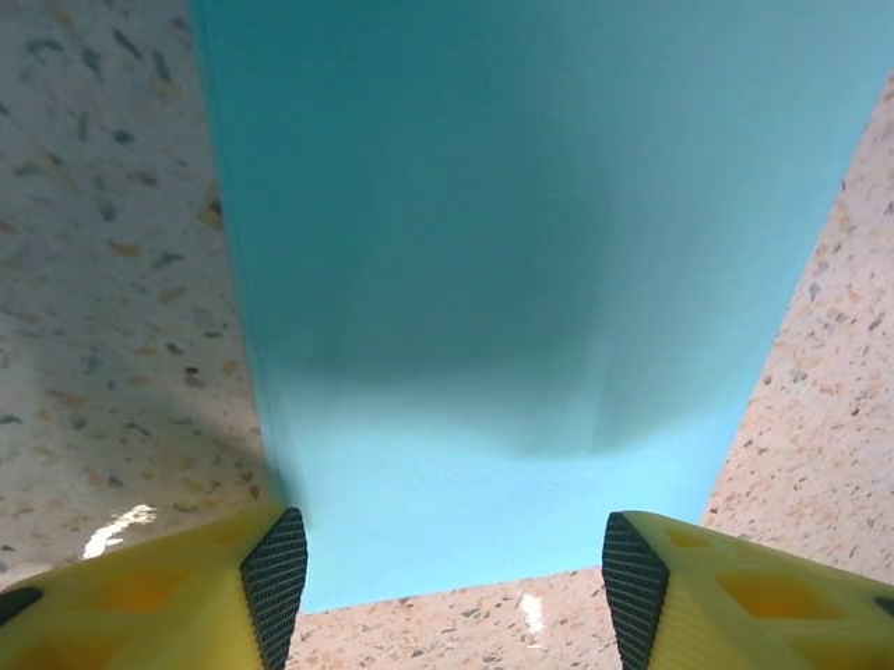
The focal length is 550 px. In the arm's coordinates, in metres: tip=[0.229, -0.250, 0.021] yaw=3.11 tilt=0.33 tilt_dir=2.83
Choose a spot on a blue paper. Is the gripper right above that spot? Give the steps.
Blue paper: pixel (525, 222)
Spot straight below the gripper: (435, 484)
Offset right in the image ~ 0.014 m
Offset up in the image ~ 0.050 m
Image right, in the arm's axes = (cos(yaw), sin(yaw)) = (cos(3.11), sin(3.11)) = (-1.000, 0.032)
Image up, in the arm's axes = (-sin(yaw), cos(yaw)) = (-0.032, -1.000)
Move = offset right * image right + offset up * image up = 0.014 * (-1.000, 0.032) + 0.050 * (-0.032, -1.000) = (-0.016, -0.050) m
Goal = tip + move = (0.229, -0.250) + (-0.016, -0.050) = (0.213, -0.300) m
Distance to move = sqrt((-0.016)**2 + (-0.050)**2) = 0.052 m
Lined up (within 0.02 m)? 0.052 >= 0.02, so no
